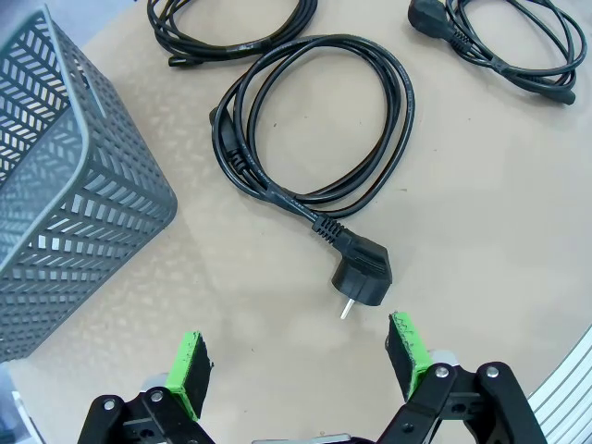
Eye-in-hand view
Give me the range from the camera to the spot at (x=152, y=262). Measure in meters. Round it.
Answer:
approx. 0.26 m
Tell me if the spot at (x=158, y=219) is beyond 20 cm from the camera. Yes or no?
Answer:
yes
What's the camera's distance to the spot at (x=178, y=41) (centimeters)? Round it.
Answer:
approx. 27 cm
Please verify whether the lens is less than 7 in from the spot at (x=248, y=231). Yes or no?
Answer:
no
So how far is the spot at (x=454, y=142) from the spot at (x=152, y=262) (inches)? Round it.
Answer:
approx. 11 in
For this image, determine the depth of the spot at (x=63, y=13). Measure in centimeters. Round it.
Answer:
approx. 36 cm
